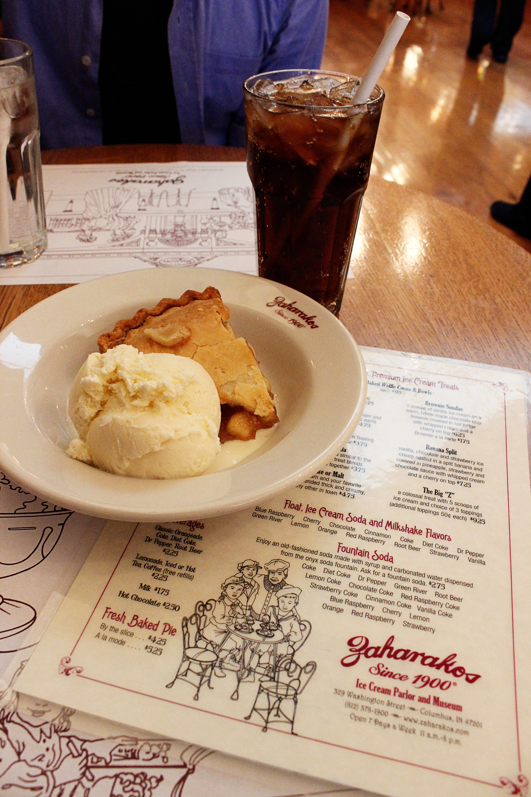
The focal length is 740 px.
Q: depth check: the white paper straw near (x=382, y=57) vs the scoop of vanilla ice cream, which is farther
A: The white paper straw
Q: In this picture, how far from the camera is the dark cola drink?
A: Around 49.7 centimeters
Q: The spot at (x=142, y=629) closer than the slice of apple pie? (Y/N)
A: Y
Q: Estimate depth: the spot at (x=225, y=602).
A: Around 36.5 centimeters
